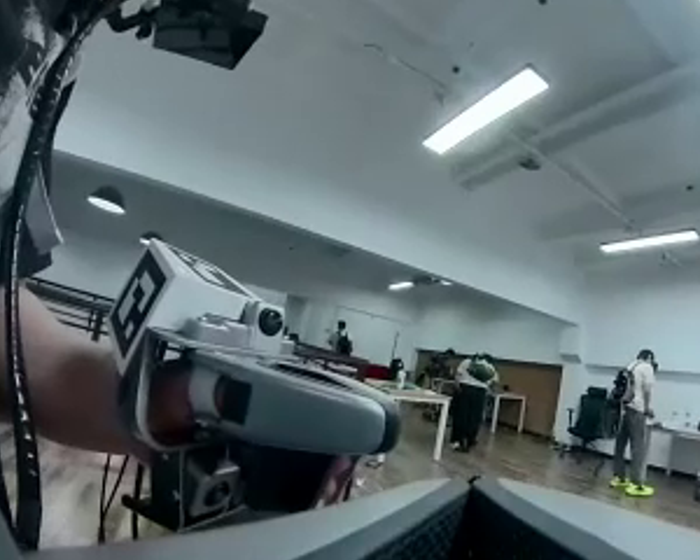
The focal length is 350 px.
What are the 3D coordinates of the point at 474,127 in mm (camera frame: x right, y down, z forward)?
(906, -1221, 2546)

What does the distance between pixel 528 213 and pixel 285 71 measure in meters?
3.796

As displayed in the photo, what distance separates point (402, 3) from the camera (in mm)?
2536

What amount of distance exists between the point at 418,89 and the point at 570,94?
1538 millimetres

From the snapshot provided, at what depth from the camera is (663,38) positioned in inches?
63.77

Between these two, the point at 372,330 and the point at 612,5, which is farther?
the point at 372,330

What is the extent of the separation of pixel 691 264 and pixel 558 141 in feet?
10.295

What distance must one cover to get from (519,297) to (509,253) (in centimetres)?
73.0

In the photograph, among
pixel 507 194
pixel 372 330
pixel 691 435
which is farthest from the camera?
pixel 372 330

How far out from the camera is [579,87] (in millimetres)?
2443

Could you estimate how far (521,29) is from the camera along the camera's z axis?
2262 mm

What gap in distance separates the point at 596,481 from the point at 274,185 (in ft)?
17.047

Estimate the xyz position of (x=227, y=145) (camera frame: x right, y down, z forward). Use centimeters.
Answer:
(-137.8, -144.1, 393.7)

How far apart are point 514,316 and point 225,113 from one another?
5.477m

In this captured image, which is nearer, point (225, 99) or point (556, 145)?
point (556, 145)

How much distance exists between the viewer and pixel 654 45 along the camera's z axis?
171.3 centimetres

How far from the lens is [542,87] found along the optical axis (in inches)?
73.72

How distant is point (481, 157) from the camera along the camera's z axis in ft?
13.273

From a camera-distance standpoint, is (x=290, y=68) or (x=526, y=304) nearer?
(x=290, y=68)

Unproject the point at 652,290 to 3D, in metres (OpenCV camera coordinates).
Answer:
(4.637, 0.085, 4.149)

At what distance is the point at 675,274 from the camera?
379.8 cm

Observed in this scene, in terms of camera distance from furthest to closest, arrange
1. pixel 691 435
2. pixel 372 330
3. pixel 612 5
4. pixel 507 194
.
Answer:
1. pixel 372 330
2. pixel 507 194
3. pixel 691 435
4. pixel 612 5

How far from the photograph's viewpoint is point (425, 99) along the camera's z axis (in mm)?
3572
